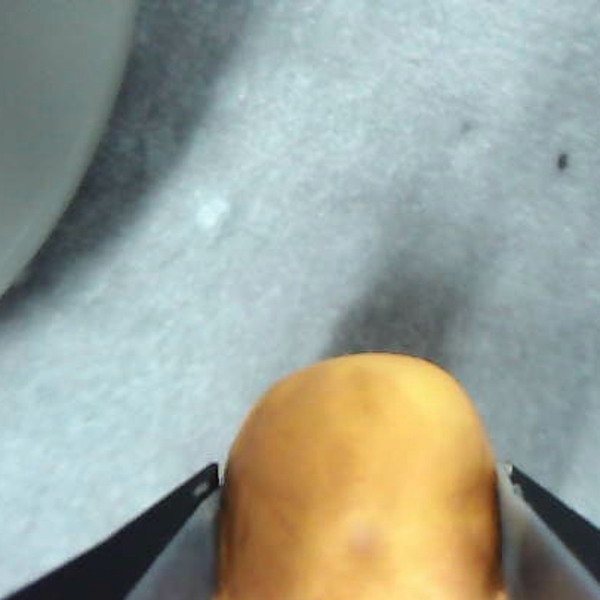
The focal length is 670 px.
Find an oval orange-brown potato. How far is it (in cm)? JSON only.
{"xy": [359, 514], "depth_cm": 10.7}
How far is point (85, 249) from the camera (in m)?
0.178
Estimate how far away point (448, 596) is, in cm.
10.7
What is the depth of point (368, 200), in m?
0.168
